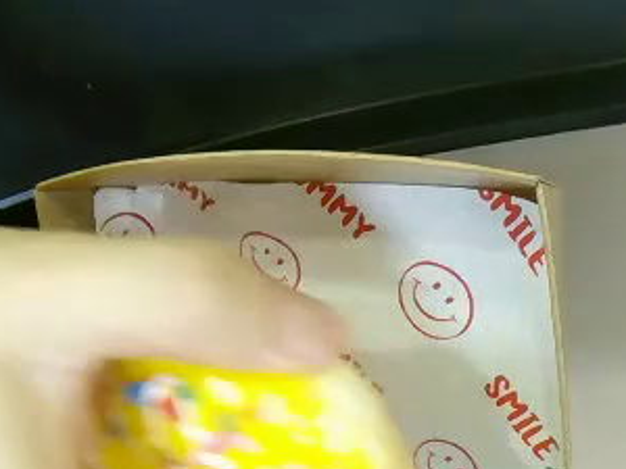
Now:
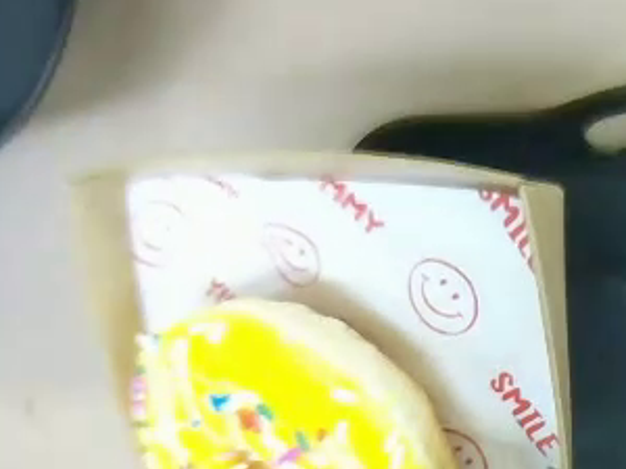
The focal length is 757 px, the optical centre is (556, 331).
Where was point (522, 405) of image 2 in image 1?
moved
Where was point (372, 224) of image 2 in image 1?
moved
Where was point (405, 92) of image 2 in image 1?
out of view
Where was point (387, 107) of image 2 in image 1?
out of view
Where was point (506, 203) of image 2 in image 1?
moved
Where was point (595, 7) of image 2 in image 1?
out of view
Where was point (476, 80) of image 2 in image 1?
out of view
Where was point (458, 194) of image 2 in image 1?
moved
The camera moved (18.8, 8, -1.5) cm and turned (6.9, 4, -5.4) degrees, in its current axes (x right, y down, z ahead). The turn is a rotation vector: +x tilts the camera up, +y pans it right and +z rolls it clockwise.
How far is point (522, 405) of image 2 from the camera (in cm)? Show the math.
In image 1: it moved, so can't triangulate
Depth ~ 14.8 cm
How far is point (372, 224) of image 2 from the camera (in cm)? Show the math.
In image 1: it moved, so can't triangulate
Depth ~ 13.9 cm
